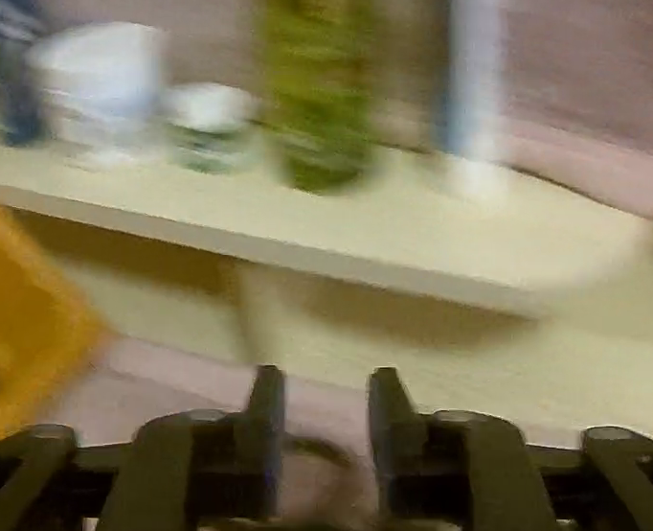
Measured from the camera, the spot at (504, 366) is 36.1 cm away.
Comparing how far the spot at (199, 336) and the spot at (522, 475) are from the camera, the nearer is the spot at (522, 475).
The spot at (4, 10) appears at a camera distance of 32.3 cm.
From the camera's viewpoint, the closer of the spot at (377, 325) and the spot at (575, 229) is the spot at (575, 229).
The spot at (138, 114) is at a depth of 33.3 cm.
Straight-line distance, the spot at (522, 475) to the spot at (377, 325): 30.9 cm.
